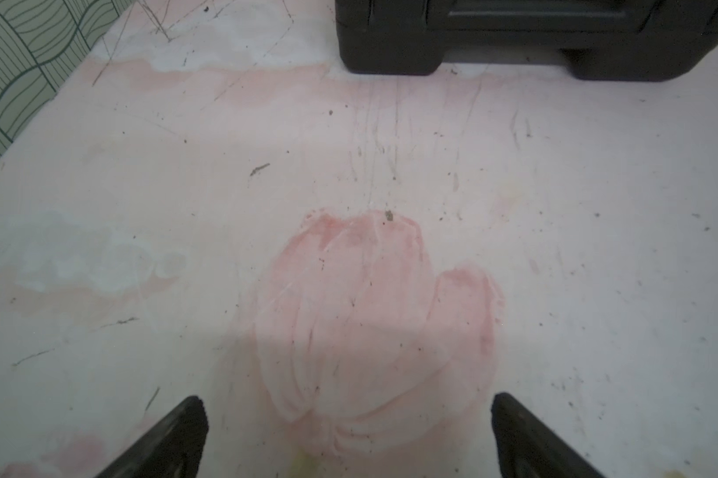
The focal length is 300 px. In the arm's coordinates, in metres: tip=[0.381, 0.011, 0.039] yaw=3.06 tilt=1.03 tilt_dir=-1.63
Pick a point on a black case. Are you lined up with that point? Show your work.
Black case: at (627, 34)
Going straight down, the gripper lands at: (351, 418)
Error right in the picture ~ 0.168 m
Error up in the picture ~ 0.183 m
Picture right, in the arm's axes = (cos(yaw), sin(yaw)) = (cos(3.06), sin(3.06)) = (-0.997, 0.082)
Picture up, in the arm's axes = (-sin(yaw), cos(yaw)) = (-0.082, -0.997)
Move = error right * picture right + error up * picture up = 0.168 * (-0.997, 0.082) + 0.183 * (-0.082, -0.997) = (-0.183, -0.169) m
New position = tip + move = (0.381, 0.011) + (-0.183, -0.169) = (0.198, -0.158) m
Length of the move = sqrt((-0.183)**2 + (-0.169)**2) = 0.249 m
Lined up (within 0.02 m)? 0.249 >= 0.02, so no
